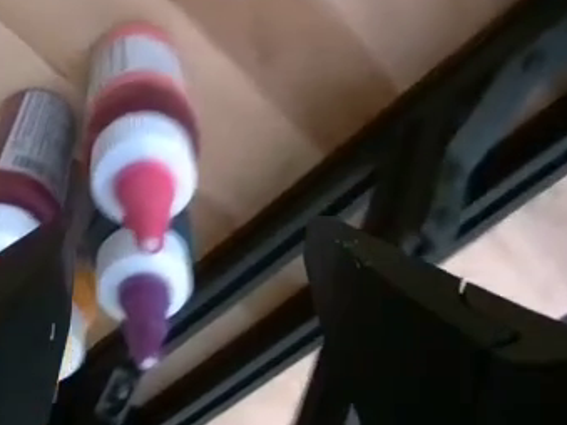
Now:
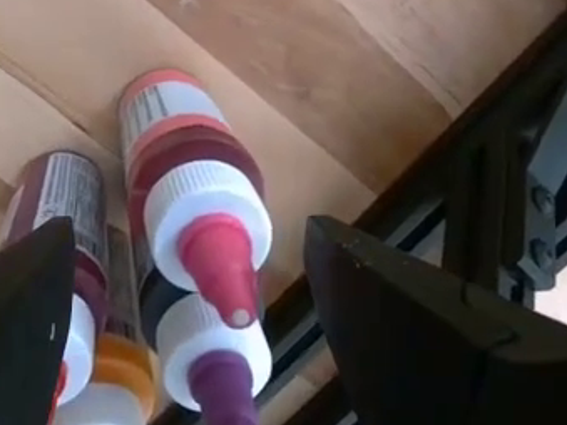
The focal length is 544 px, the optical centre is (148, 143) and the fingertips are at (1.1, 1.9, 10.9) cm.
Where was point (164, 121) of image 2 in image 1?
[121, 74]
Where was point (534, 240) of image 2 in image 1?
[441, 208]
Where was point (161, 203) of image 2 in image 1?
[106, 145]
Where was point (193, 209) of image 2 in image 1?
[132, 153]
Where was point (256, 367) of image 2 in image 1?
[176, 288]
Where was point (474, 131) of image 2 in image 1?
[413, 107]
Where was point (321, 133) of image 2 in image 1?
[277, 93]
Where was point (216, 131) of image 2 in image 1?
[164, 87]
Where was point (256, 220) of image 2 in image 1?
[184, 167]
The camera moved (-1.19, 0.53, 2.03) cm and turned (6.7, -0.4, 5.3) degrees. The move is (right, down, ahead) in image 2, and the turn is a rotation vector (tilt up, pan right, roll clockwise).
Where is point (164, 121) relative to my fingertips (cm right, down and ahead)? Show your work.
In image 1: (121, 74)
Lens distortion: small
With the camera's turn undone = (121, 74) rotated by (-6.7, 0.4, -5.3) degrees = (122, 140)
Shift in x = 122 - 164 = -42 px
Pixels from centre = 122 - 148 = -26 px
Depth = (focal length * move right - pixels from centre * move ahead) / shift = (544 * (-1.19) - (-26) * 2.03) / (-42) = (-647.36 - (-52.78)) / (-42) = -594.58 / (-42) = 14.2 cm
Right of the camera = (x - centre x) * depth / focal length = (164 - 148) * 14.2 / 544 = 0.4 cm
Down from the camera = (y - centre y) * depth / focal length = (121 - 143) * 14.2 / 544 = -0.6 cm
Offset = (right, down, depth) - fingertips = (0.4, -0.6, 14.2) - (1.1, 1.9, 10.9) = (-0.7, -2.5, 3.3) cm
Between the fingers? no
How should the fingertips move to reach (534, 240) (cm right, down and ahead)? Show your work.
In image 1: (441, 208)
Lens distortion: small
With the camera's turn undone = (441, 208) rotated by (-6.7, 0.4, -5.3) degrees = (459, 246)
Shift in x = 459 - 534 = -75 px
Pixels from centre = 459 - 148 = 311 px
Depth = (focal length * move right - pixels from centre * move ahead) / shift = (544 * (-1.19) - 311 * 2.03) / (-75) = (-647.36 - 631.33) / (-75) = -1278.69 / (-75) = 17.0 cm
Right of the camera ~ 12.2 cm
Down from the camera ~ 3.1 cm
Offset = (right, down, depth) - fingertips = (12.2, 3.1, 17.0) - (1.1, 1.9, 10.9) = (11.1, 1.2, 6.1) cm
Between the fingers? no
